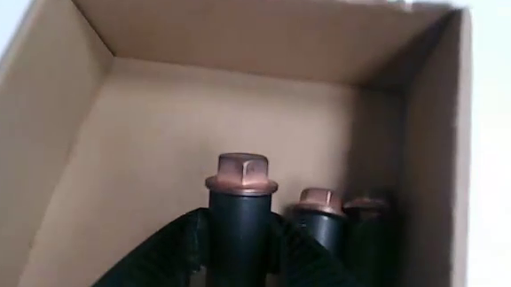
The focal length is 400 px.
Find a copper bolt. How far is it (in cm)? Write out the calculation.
Position in the image: (240, 175)
Endpoints: (241, 153), (241, 194)
Span in the image = 194 − 153 = 41 px
Physical span ≈ 1.4 cm
Depth = focal length × physical span ÷ span in the image = 400 × 1.4 ÷ 41 = 13.7 cm
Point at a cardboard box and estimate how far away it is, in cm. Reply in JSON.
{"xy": [132, 76], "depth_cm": 21.4}
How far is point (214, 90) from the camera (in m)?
0.21
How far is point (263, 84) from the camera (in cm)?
20.5
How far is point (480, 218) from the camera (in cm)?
16.1
